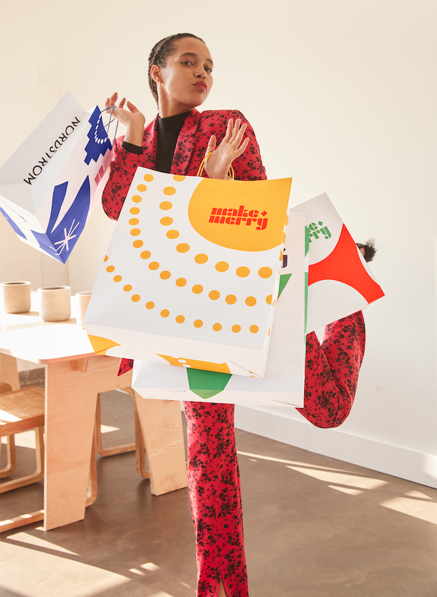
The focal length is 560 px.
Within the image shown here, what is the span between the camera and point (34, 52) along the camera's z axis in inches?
153

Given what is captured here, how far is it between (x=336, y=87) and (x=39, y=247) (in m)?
1.75

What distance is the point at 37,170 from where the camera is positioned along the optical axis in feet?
3.56

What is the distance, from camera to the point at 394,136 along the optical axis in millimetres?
2299

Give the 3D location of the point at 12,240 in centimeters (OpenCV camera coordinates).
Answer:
(-142, -40, 389)

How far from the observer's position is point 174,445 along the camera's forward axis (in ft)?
7.35

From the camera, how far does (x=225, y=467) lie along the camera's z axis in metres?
1.35

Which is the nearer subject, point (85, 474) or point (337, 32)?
point (85, 474)

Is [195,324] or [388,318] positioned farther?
[388,318]

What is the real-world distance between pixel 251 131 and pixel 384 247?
1294mm

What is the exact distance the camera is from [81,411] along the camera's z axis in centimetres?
198

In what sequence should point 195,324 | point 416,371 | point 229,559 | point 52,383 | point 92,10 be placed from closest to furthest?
point 195,324, point 229,559, point 52,383, point 416,371, point 92,10

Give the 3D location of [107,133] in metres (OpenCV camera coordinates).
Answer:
(-0.25, -0.36, 1.24)

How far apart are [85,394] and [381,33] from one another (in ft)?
6.02

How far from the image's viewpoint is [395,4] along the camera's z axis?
2.23 meters

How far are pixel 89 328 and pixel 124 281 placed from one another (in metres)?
0.09

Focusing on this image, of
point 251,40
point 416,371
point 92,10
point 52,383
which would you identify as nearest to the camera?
point 52,383

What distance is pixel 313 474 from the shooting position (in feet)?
7.83

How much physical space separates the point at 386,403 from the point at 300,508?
2.08 feet

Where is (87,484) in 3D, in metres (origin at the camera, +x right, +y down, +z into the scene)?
(-0.47, 0.67, 2.02)

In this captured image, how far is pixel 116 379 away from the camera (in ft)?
6.78

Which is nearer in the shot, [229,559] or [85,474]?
[229,559]

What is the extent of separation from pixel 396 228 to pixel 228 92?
47.2 inches
